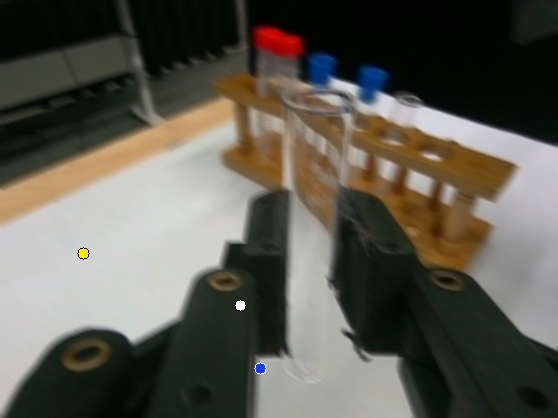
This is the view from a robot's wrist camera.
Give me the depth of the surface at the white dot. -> 65 millimetres.
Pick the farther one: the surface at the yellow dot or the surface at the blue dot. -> The surface at the yellow dot.
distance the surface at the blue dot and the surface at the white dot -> 173 millimetres.
